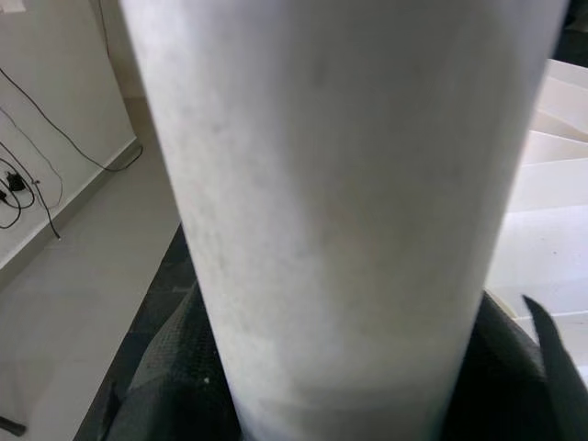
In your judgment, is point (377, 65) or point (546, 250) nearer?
point (377, 65)

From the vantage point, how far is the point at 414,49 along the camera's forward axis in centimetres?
4.4

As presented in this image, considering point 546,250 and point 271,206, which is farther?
point 546,250

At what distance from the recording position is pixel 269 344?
2.35 inches

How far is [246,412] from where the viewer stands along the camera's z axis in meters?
0.062

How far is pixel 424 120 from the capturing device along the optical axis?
48 mm

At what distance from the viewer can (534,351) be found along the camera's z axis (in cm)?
6.5

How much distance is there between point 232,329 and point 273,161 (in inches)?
1.13

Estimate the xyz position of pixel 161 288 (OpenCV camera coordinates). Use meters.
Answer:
(-0.091, 0.046, 0.243)

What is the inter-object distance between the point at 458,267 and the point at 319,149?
1.16 inches

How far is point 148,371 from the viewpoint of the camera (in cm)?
6.0

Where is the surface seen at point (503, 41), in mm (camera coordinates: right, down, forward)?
(23, -20, 42)

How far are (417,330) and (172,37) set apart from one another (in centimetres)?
5.7

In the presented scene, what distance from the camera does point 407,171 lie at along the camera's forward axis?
0.164 feet

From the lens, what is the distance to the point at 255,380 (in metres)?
0.059

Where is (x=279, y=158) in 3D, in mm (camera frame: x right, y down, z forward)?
(-3, -8, 49)

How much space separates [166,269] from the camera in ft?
0.849

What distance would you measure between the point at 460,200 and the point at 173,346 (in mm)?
51

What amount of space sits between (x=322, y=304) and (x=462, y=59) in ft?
0.123

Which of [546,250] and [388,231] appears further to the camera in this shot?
[546,250]
